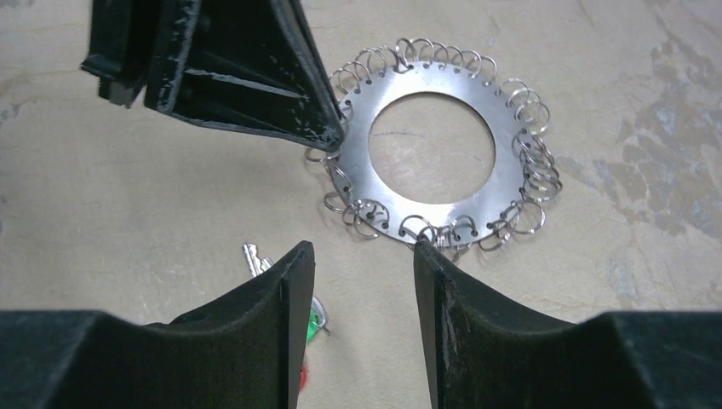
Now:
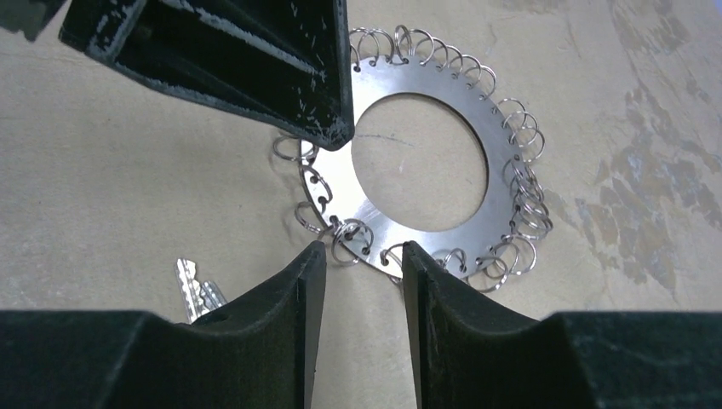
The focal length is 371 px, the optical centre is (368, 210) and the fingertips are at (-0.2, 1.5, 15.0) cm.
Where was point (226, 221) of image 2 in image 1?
[276, 214]
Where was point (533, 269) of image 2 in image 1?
[547, 228]
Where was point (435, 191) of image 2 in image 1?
[445, 171]
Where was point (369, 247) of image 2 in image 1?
[388, 222]
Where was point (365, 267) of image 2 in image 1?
[386, 239]
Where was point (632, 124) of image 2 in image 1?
[660, 79]
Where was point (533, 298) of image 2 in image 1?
[550, 255]
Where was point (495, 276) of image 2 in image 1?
[508, 237]
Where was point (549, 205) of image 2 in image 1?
[563, 169]
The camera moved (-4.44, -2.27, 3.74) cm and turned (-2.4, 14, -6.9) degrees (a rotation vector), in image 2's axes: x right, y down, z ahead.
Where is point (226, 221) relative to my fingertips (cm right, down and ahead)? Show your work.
In image 1: (276, 214)
Lens distortion: small
Without the rotation = (276, 214) rotated by (2.4, -14, 6.9) degrees = (173, 180)
Parallax in x = 173 - 226 = -53 px
Pixels from centre = 173 - 368 = -195 px
Depth = (focal length · move right - pixels from centre · move ahead) / parallax = (371 · (-4.44) - (-195) · 3.74) / (-53) = (-1647.24 - (-729.3)) / (-53) = -917.94 / (-53) = 17.3 cm
Right of the camera = (x - centre x) · depth / focal length = (226 - 368) · 17.3 / 371 = -6.6 cm
Down from the camera = (y - centre y) · depth / focal length = (221 - 210) · 17.3 / 371 = 0.5 cm
Offset = (right, down, depth) - fingertips = (-6.6, 0.5, 17.3) - (-0.2, 1.5, 15.0) = (-6.4, -1.0, 2.3) cm
Would the fingertips close on that exact spot? no
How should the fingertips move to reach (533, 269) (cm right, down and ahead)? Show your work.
In image 1: (547, 228)
Lens distortion: small
Without the rotation = (547, 228) rotated by (2.4, -14, 6.9) degrees = (443, 226)
Parallax in x = 443 - 533 = -90 px
Pixels from centre = 443 - 368 = 75 px
Depth = (focal length · move right - pixels from centre · move ahead) / parallax = (371 · (-4.44) - 75 · 3.74) / (-90) = (-1647.24 - 280.5) / (-90) = -1927.74 / (-90) = 21.4 cm
Right of the camera = (x - centre x) · depth / focal length = (533 - 368) · 21.4 / 371 = 9.5 cm
Down from the camera = (y - centre y) · depth / focal length = (269 - 210) · 21.4 / 371 = 3.4 cm
Offset = (right, down, depth) - fingertips = (9.5, 3.4, 21.4) - (-0.2, 1.5, 15.0) = (9.7, 1.9, 6.4) cm
Would the fingertips close on that exact spot? no
